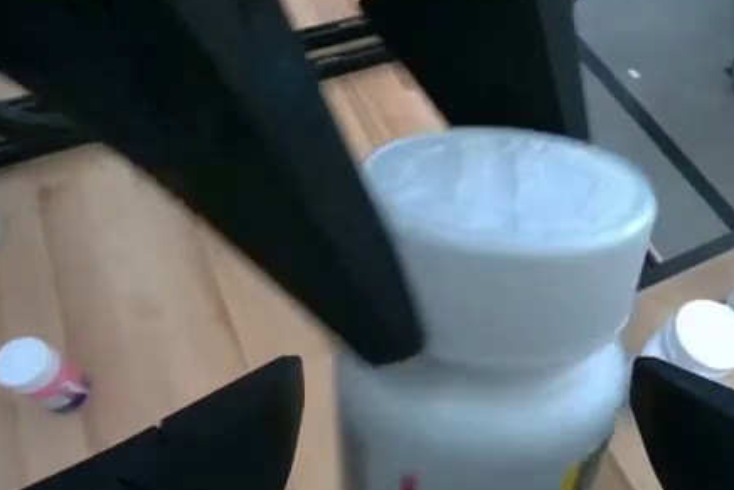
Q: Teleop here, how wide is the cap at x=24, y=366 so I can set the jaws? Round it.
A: 4 centimetres
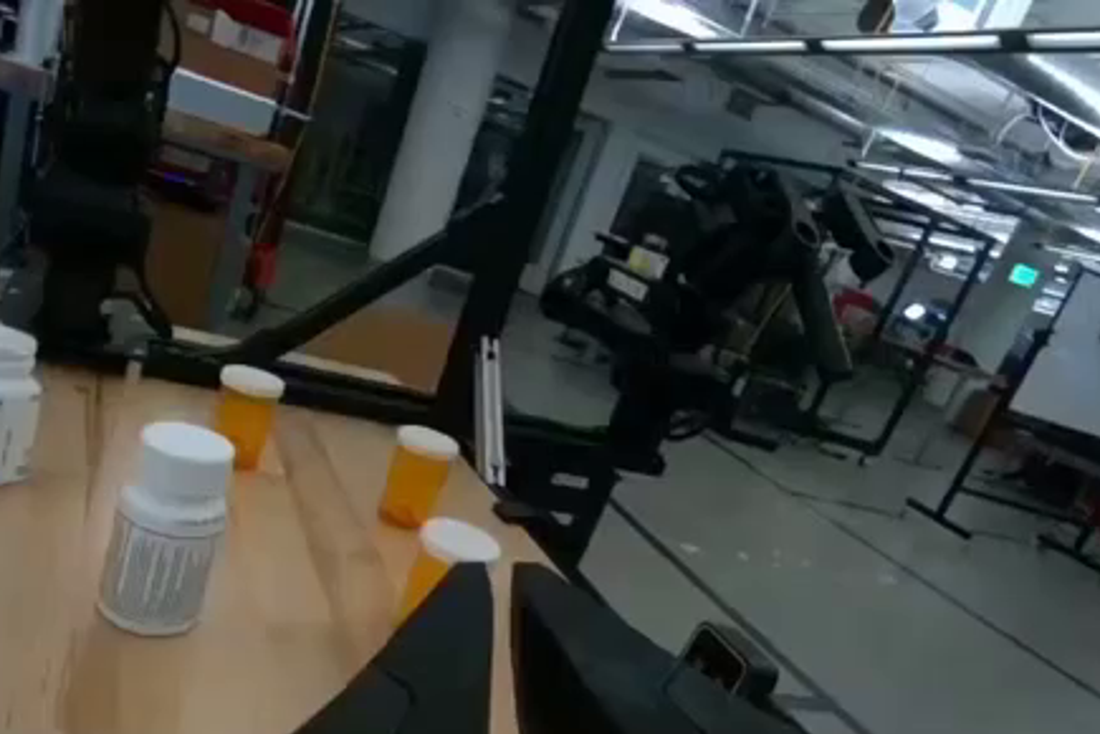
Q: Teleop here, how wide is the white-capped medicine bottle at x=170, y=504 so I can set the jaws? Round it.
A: 5 centimetres
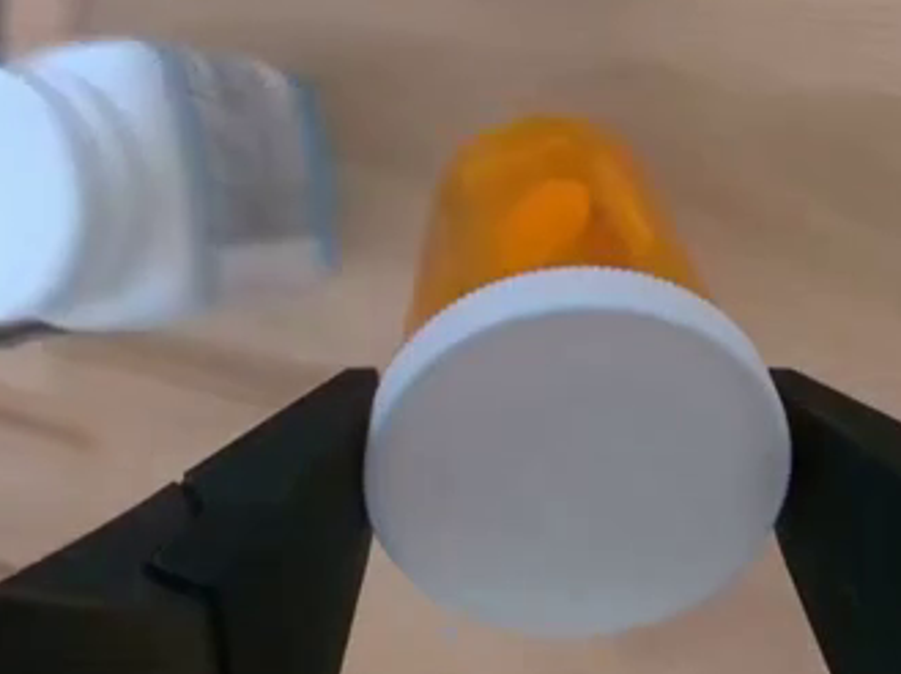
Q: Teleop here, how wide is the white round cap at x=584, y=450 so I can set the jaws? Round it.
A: 4 centimetres
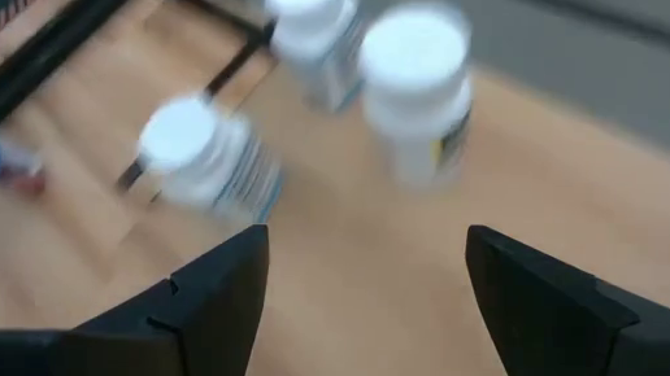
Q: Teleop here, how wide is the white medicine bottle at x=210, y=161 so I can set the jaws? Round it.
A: 5 centimetres
